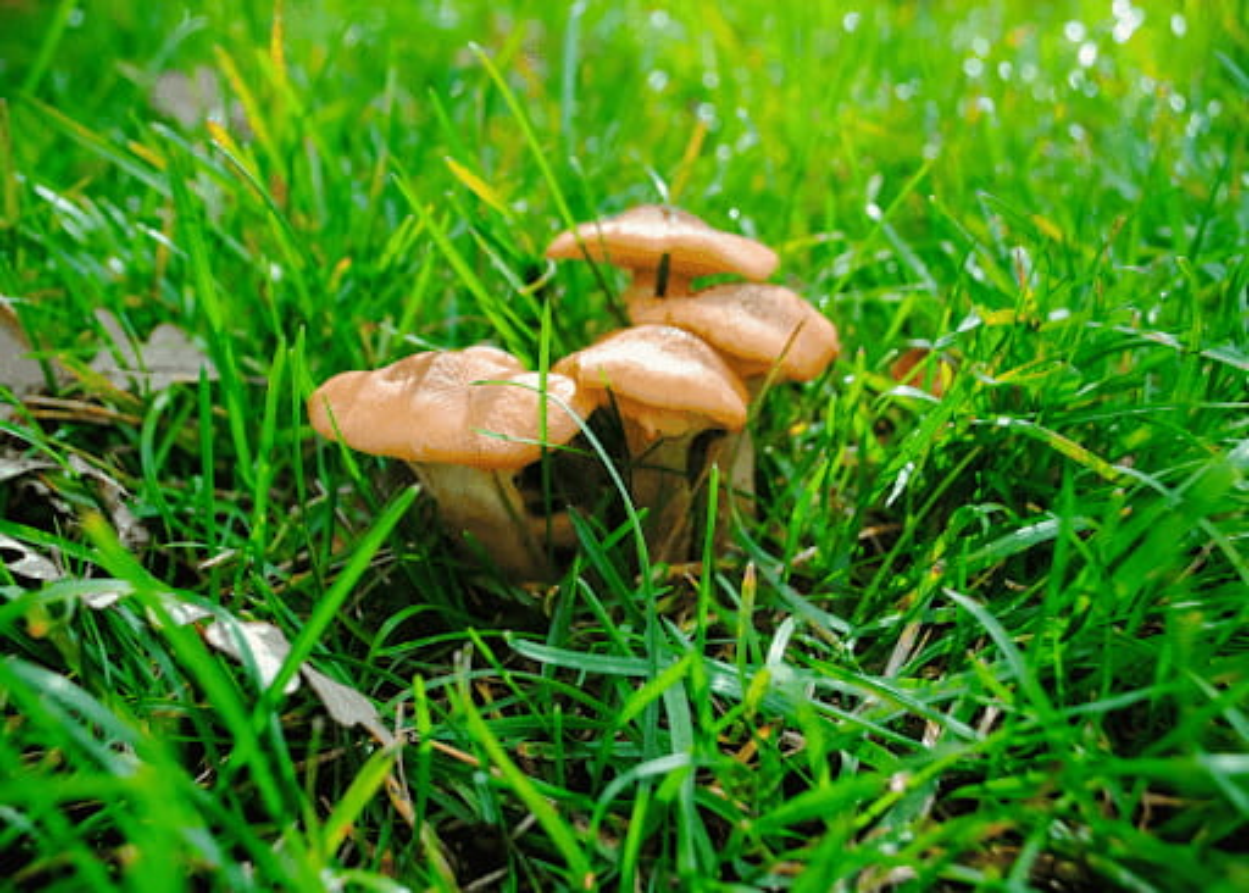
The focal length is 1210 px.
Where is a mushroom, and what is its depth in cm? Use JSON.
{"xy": [464, 440], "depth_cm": 26.3}
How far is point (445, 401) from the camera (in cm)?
26.8
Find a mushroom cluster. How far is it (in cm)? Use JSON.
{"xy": [611, 376], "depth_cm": 27.1}
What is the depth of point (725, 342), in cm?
29.5
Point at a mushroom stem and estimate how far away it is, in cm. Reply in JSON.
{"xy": [493, 516], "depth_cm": 30.0}
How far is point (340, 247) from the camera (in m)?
0.371
